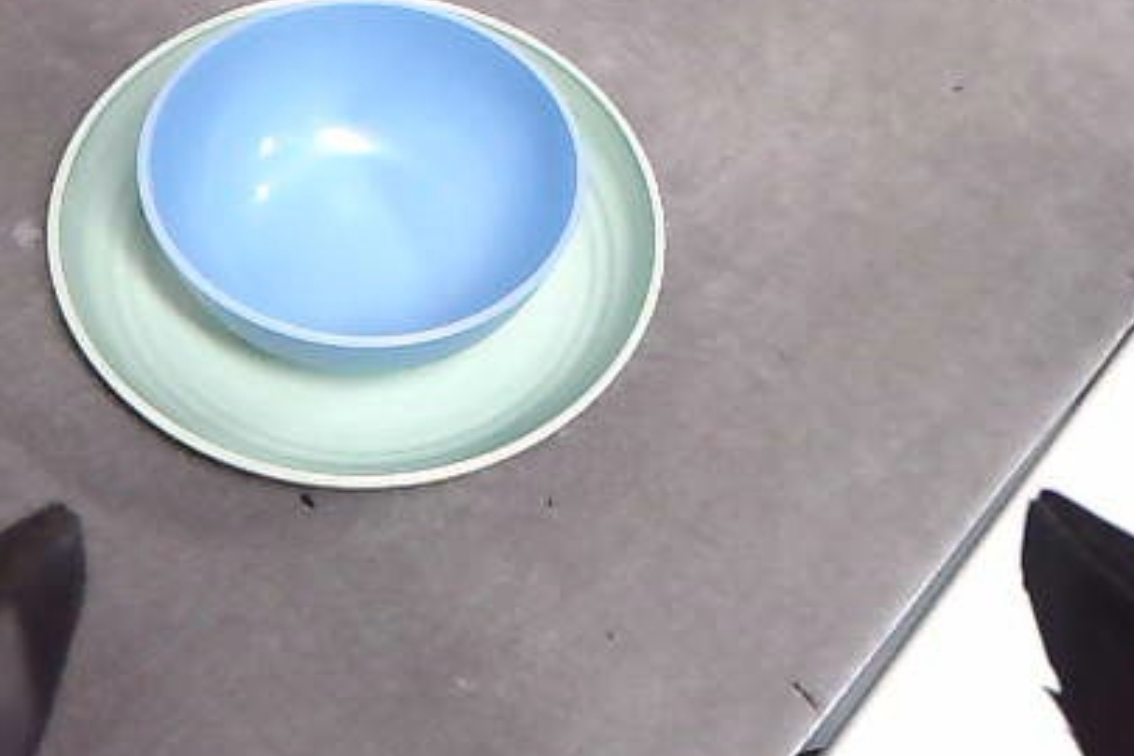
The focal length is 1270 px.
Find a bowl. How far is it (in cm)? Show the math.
Location: (359, 169)
Endpoints: (220, 36), (503, 319)
Size in pixels = √((503 - 220)² + (319 - 36)²) = 400 px
True size ≈ 13.6 cm
Distance from the camera = focal length × true size / size in pixels = 1270 × 13.6 / 400 = 43.2 cm
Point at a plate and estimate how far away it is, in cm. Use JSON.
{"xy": [441, 421], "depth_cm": 40.5}
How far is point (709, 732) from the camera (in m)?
0.365
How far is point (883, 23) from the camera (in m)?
0.546
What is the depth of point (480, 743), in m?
0.354
